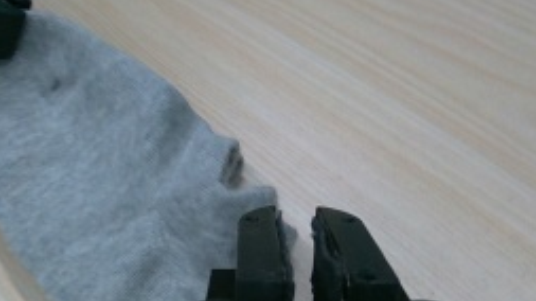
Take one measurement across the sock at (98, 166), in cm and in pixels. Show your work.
True span ≈ 7.7 cm
Edge pixels: (5, 239), (184, 100)
Span in pixels = sqrt((184 - 5)^2 + (239 - 100)^2) = 227 px
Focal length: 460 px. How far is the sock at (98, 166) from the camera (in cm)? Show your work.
Distance = focal length * true span / span in pixels = 460 * 7.7 / 227 = 15.6 cm
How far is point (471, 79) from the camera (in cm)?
19.9
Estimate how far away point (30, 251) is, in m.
0.14
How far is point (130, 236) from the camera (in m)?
0.15
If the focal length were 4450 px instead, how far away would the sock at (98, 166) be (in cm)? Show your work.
Distance = focal length * true span / span in pixels = 4450 * 7.7 / 227 = 150.9 cm
